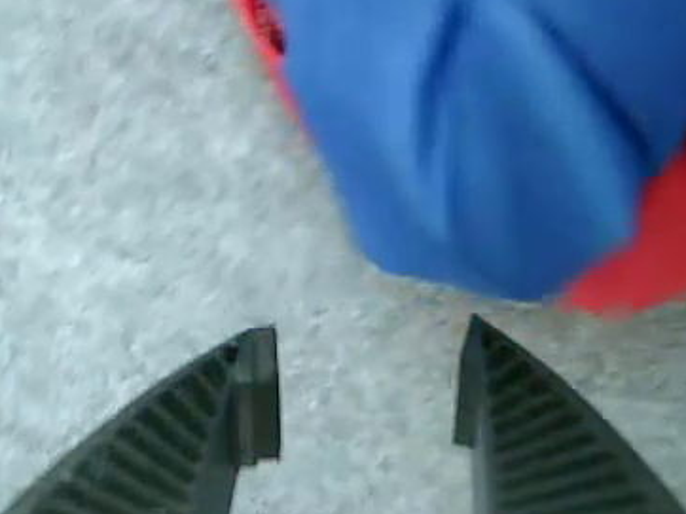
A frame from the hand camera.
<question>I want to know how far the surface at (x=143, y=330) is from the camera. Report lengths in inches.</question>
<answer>I'd say 9.1 in.</answer>
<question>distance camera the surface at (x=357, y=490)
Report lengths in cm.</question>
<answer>Depth: 23.6 cm.</answer>
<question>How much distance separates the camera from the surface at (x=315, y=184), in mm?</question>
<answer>Maybe 221 mm.</answer>
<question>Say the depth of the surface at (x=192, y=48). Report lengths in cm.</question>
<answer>21.6 cm or so.</answer>
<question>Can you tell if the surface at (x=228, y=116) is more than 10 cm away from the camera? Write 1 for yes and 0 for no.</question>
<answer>1</answer>
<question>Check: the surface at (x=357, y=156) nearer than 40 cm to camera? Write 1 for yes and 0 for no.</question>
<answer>1</answer>
